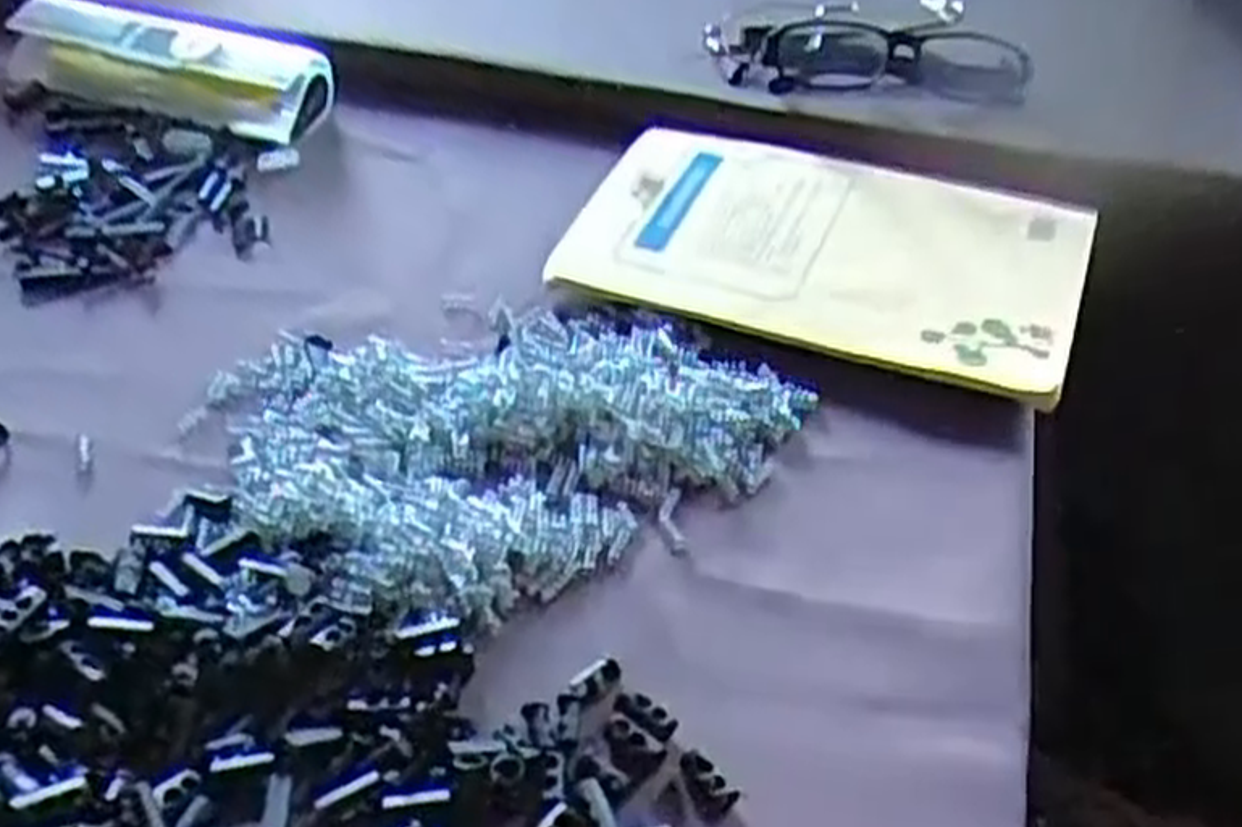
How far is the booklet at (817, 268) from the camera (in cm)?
54.2
